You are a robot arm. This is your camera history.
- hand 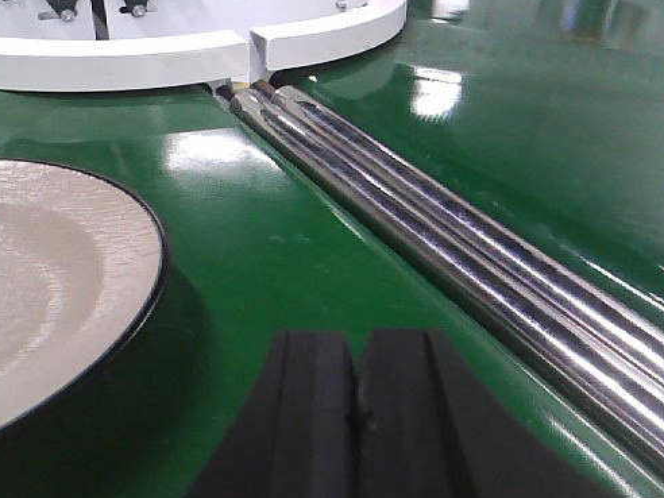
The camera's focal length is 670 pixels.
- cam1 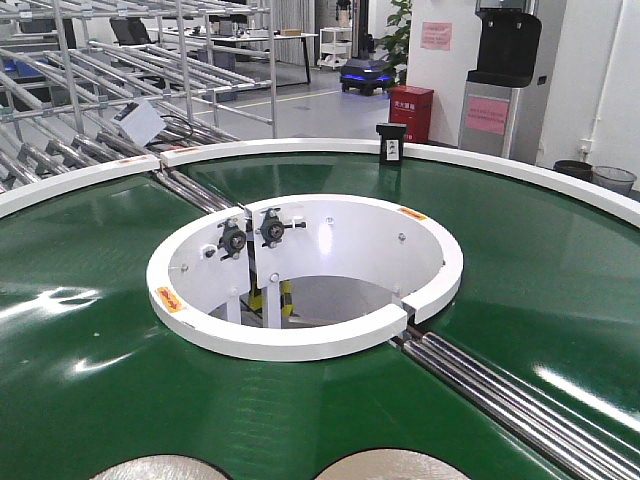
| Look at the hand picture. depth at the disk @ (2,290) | 31.1 cm |
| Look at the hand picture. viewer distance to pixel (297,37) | 61.9 cm |
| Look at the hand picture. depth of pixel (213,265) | 37.8 cm |
